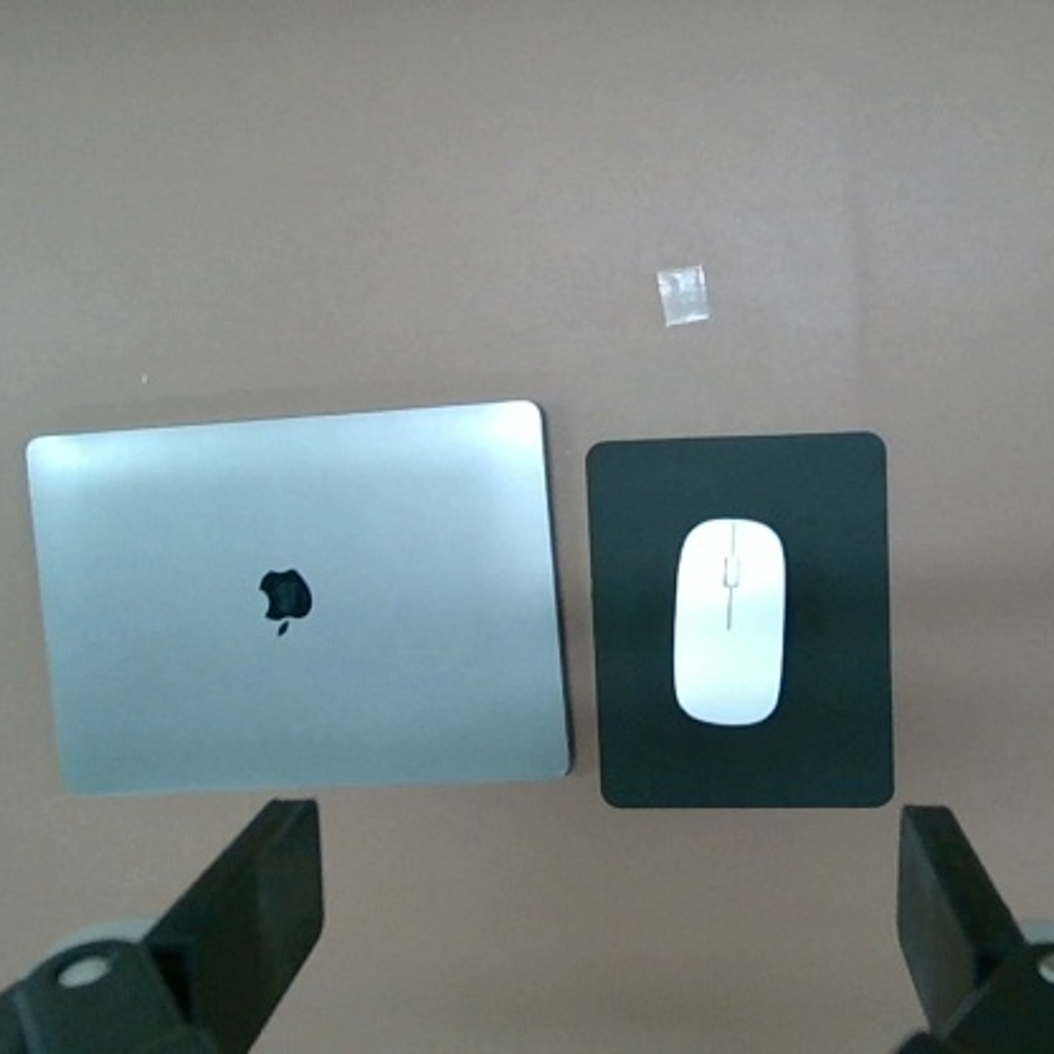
In a photo editor, should I drag the mouse left or right to bring it horizontally closer to the silver laptop?
left
Reading this photo right to left, which comes first, the silver laptop or the mouse?
the mouse
